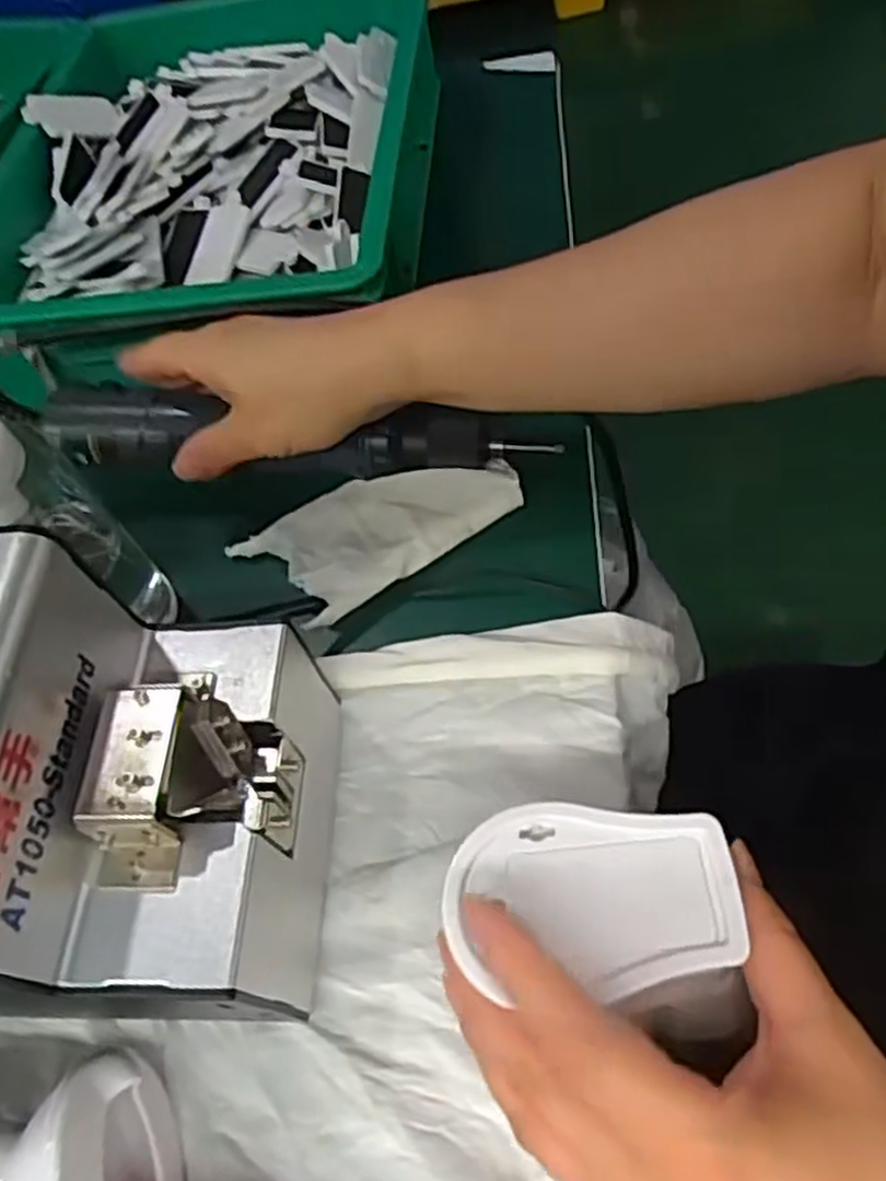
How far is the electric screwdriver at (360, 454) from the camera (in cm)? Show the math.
Edges: (42, 418), (564, 451)
Actual size across the line of sight ≈ 26.5 cm
Size in the image = √((564 − 42)² + (451 − 418)²) = 523 px
Focal length ≈ 830 px
Distance = focal length × actual size ÷ size in the image = 830 × 26.5 ÷ 523 = 42.1 cm
